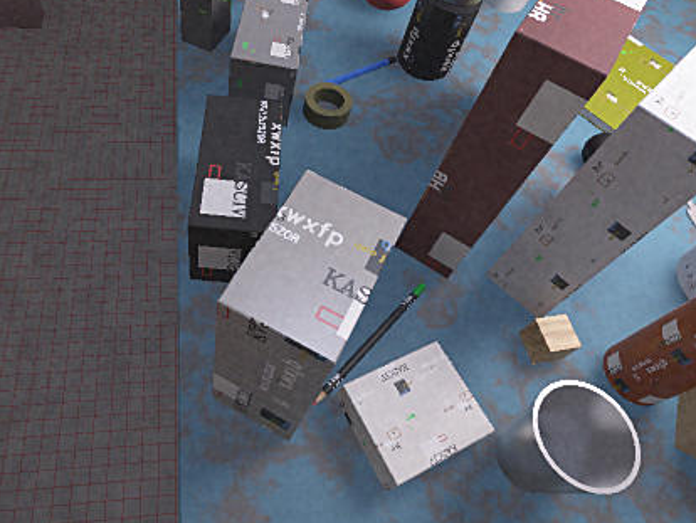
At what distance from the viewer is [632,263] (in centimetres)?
55.7

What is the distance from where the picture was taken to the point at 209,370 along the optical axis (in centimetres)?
40.8

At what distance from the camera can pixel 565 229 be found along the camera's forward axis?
16.71 inches

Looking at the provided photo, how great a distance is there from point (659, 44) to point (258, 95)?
0.567m

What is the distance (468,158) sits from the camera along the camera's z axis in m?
0.393

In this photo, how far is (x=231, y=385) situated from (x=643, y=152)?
0.965 feet

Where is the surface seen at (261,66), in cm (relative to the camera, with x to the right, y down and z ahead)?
(-7.9, -17.7, 48.6)

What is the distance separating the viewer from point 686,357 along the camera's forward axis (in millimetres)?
411

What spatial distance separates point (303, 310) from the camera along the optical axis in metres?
0.269

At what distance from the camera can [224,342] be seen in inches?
11.83

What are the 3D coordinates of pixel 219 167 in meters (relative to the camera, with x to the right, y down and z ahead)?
(-0.098, -0.071, 0.405)

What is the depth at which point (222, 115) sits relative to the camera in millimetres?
432

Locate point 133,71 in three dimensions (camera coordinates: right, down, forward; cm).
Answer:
(-71.3, -63.2, 173.2)

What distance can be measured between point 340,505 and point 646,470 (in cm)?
24.0

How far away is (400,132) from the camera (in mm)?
582
